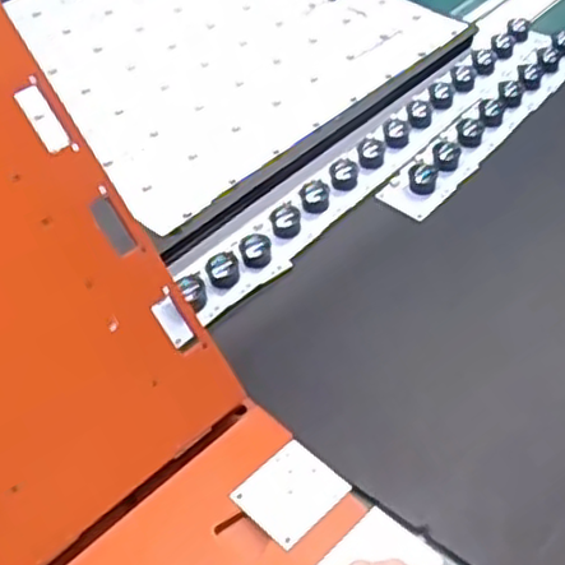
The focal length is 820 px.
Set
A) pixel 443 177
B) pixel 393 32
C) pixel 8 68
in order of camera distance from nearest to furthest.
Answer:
pixel 8 68 < pixel 443 177 < pixel 393 32

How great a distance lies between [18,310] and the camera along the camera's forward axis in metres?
0.397

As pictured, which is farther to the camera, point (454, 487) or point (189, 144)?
point (189, 144)

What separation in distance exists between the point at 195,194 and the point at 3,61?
0.232m

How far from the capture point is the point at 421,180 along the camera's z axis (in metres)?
0.607

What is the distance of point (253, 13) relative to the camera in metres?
0.789

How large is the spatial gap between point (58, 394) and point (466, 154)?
37.2 cm

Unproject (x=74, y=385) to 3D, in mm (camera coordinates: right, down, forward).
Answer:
(-100, 50, 408)

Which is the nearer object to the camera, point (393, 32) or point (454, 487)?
point (454, 487)

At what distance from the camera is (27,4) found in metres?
0.810

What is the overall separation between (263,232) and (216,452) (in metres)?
0.198

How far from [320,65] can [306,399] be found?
347mm

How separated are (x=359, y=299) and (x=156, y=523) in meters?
0.207

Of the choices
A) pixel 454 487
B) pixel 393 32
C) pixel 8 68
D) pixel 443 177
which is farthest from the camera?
pixel 393 32

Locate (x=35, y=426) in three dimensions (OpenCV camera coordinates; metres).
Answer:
(-0.115, 0.068, 0.399)

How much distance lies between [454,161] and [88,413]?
13.77 inches

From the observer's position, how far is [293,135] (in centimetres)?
65.2

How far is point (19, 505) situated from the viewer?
0.392 metres

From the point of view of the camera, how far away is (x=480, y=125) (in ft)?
2.124

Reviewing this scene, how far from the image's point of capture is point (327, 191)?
610 millimetres

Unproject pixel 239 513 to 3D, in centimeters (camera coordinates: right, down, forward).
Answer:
(-2.2, 11.8, 42.0)

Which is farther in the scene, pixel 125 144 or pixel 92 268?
pixel 125 144

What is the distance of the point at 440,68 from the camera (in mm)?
725
